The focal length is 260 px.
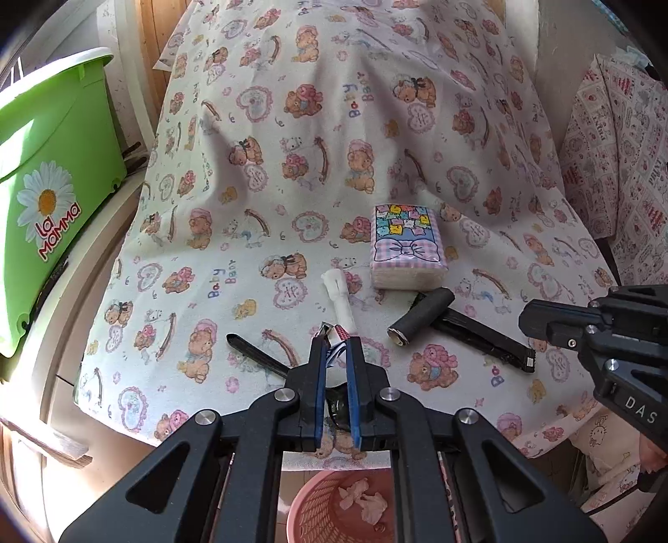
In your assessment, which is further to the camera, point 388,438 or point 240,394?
point 240,394

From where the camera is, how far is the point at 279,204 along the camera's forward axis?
0.761 feet

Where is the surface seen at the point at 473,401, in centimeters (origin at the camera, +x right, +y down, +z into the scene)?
(8.4, 7.3, 12.4)

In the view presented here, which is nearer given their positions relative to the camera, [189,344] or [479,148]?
[189,344]

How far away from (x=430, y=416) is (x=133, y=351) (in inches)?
8.21

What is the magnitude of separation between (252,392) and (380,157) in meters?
0.201

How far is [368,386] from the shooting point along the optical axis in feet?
0.277

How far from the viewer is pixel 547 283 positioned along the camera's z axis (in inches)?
6.01

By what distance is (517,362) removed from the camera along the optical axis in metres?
0.131

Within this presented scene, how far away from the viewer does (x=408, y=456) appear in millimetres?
53

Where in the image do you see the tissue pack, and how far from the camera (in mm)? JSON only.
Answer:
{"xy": [407, 247], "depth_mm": 168}

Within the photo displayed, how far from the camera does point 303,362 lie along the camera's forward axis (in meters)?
0.150

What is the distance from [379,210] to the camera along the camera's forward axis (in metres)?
0.198

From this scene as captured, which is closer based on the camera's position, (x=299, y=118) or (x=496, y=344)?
(x=496, y=344)

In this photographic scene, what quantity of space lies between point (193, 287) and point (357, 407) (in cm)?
17.5

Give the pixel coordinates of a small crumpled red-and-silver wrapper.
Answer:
[332, 336]

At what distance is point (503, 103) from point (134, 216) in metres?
0.555

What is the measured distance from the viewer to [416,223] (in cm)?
18.3

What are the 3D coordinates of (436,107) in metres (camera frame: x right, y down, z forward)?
(0.090, -0.148, 0.172)
